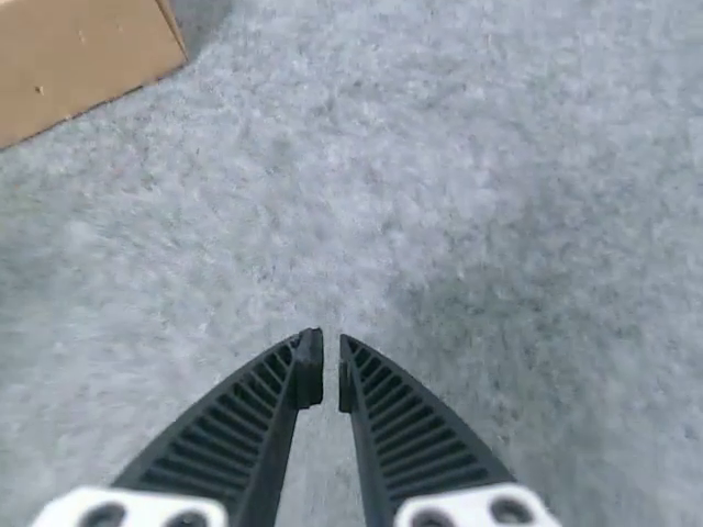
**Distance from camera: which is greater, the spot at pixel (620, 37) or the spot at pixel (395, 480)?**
The spot at pixel (620, 37)

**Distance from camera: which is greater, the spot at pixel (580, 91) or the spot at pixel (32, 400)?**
The spot at pixel (580, 91)

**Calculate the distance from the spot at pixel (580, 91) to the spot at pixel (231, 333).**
20.5 centimeters

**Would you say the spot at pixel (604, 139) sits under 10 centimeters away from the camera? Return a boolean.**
False

